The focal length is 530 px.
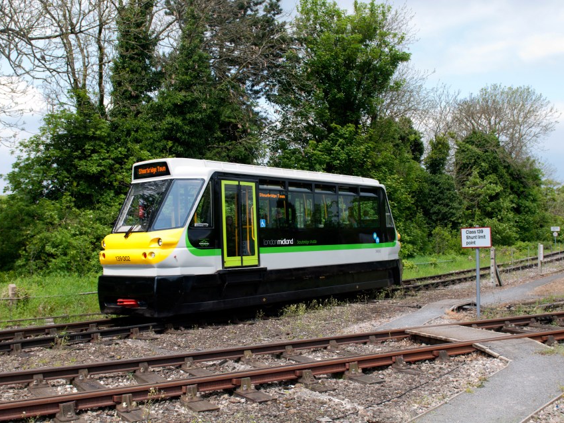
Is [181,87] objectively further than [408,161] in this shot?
No

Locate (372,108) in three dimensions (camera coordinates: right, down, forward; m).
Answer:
(5.32, -6.07, 31.48)

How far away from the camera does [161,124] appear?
21.2m

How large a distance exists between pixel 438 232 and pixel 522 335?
28.8 m

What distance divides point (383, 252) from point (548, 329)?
653 centimetres

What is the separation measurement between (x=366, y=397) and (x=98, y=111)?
18.0 meters

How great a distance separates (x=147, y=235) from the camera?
10.5 m

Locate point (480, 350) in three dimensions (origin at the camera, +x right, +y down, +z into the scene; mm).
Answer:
(3040, 2135, 8185)

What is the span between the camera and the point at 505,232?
4111 centimetres

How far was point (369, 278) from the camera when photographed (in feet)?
50.6

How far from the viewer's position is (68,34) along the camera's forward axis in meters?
16.8

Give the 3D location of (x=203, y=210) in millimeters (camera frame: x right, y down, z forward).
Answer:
(-1606, -14, 10931)

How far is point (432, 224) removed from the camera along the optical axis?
39299 mm

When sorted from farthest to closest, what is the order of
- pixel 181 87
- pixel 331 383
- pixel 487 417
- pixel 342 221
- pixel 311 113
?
pixel 311 113
pixel 181 87
pixel 342 221
pixel 331 383
pixel 487 417

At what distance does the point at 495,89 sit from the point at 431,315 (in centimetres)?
4148

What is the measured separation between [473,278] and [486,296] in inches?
204

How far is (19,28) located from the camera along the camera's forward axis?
1588cm

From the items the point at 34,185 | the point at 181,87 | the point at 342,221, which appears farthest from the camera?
the point at 181,87

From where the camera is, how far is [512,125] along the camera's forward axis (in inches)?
1870

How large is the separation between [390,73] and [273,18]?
7.73 meters

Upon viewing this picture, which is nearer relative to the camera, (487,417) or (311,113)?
(487,417)

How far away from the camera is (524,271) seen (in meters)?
24.7

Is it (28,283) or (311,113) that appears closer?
(28,283)
